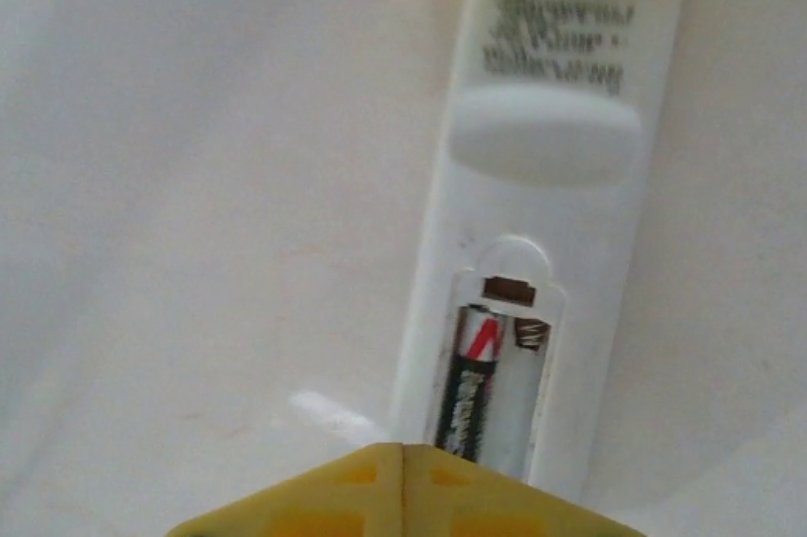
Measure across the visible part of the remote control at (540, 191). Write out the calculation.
Physical span ≈ 4.7 cm
Opposite edges: (435, 171), (639, 210)
Apparent span = √((639 − 435)² + (210 − 171)²) = 208 px
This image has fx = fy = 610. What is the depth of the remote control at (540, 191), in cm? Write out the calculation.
Depth = focal length × physical span ÷ apparent span = 610 × 4.7 ÷ 208 = 13.8 cm
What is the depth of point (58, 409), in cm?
20.7
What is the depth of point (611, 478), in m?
0.149
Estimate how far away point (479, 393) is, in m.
0.142
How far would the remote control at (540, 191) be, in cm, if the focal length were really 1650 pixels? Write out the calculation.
Depth = focal length × physical span ÷ apparent span = 1650 × 4.7 ÷ 208 = 37.3 cm
